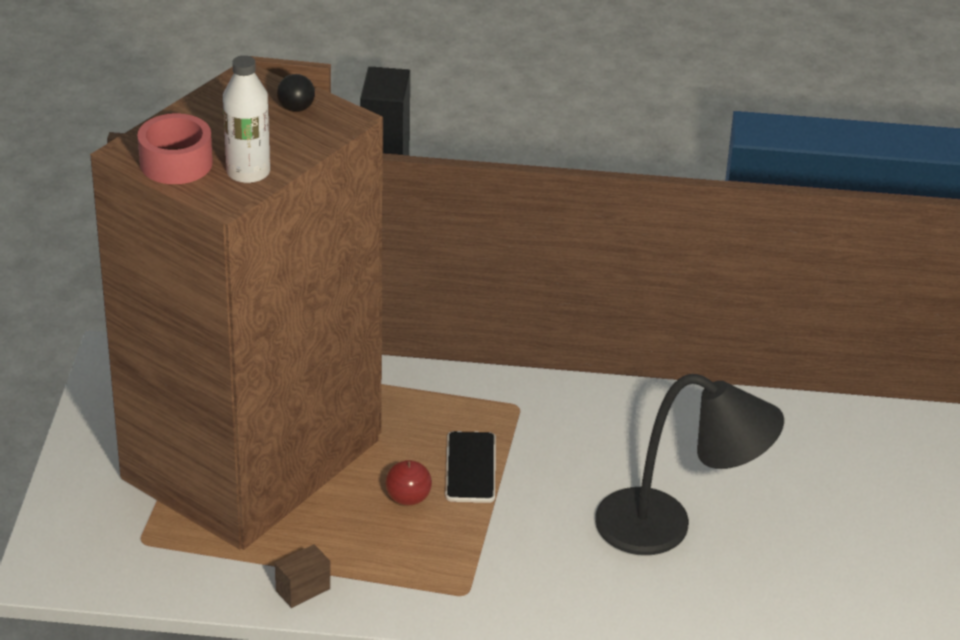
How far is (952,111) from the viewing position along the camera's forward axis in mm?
5654

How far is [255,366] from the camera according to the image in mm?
3236

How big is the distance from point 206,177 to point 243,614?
64.2 cm

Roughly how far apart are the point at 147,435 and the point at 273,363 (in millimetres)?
269

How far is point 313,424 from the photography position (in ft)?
11.250

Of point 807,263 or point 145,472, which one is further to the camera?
point 807,263

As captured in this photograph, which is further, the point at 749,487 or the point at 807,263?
the point at 807,263

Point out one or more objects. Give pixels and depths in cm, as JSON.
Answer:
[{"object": "ball", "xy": [296, 92], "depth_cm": 321.4}]

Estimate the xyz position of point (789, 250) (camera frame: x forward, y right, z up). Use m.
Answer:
(3.897, 0.519, 0.116)

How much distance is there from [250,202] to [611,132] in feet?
8.374

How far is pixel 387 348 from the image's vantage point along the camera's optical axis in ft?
13.503

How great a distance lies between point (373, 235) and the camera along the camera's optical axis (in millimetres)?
3348

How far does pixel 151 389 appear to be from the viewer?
10.983ft

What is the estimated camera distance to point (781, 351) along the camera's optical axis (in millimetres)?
4033

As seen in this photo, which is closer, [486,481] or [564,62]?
[486,481]

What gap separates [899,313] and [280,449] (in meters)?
1.174

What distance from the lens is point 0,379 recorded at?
4777mm

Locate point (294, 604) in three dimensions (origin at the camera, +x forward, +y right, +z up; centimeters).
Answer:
(332.5, -26.5, -40.7)
